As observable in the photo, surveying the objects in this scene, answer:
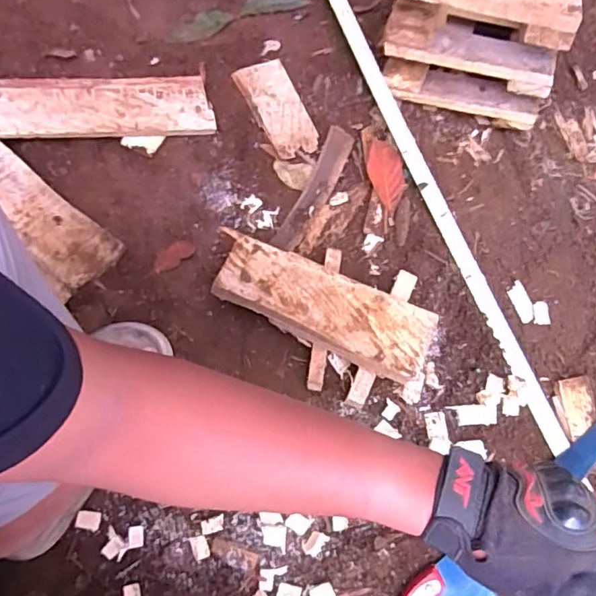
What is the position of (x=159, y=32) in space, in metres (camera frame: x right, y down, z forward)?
(-0.201, -0.394, 0.887)

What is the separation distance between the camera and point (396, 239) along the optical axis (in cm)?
75.2

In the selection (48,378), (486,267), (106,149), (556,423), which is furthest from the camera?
(106,149)

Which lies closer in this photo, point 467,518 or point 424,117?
point 467,518

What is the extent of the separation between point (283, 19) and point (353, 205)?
34.9 cm

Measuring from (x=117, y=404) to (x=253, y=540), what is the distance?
0.364 m

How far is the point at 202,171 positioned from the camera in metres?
0.810

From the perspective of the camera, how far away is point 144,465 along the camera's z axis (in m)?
0.340

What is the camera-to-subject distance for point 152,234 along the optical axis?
779mm

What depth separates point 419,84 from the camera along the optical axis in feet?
2.714

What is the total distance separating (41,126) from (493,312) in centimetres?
65.9

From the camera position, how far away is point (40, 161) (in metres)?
0.809

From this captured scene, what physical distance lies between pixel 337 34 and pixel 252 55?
14.3cm

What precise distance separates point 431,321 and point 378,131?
0.338 meters

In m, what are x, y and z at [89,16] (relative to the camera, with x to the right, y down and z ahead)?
(-0.295, -0.403, 0.871)

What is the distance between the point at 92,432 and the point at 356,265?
1.582ft

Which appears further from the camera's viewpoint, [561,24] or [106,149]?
[106,149]

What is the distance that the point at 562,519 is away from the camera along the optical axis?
294 millimetres

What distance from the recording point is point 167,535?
635mm

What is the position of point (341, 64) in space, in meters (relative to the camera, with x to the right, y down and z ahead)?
(0.075, -0.365, 0.886)

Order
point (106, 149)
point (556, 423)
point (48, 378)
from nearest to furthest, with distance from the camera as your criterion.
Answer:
1. point (48, 378)
2. point (556, 423)
3. point (106, 149)

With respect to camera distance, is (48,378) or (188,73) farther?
(188,73)

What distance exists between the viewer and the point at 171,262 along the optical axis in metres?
0.755
